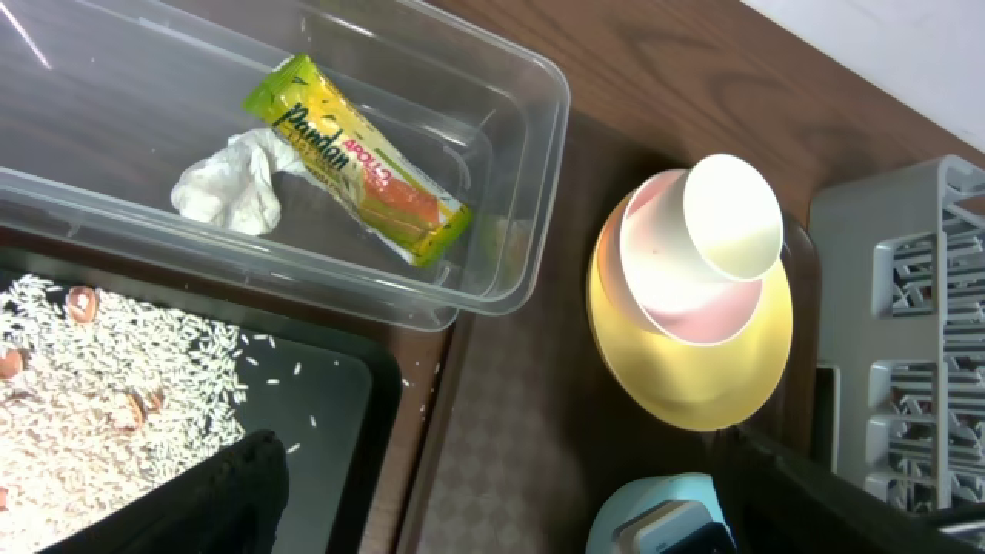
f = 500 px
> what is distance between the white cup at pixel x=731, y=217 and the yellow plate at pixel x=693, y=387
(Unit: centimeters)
Approx. 13.5 cm
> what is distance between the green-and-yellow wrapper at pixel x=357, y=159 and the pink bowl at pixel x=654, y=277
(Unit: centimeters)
Approx. 20.3 cm
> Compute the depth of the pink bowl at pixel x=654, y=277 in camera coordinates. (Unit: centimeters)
Approx. 33.3 cm
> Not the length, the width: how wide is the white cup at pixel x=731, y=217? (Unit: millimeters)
Approx. 81 mm
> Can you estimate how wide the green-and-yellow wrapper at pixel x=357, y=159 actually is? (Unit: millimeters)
Approx. 44 mm
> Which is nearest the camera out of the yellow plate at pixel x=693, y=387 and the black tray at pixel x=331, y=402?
The black tray
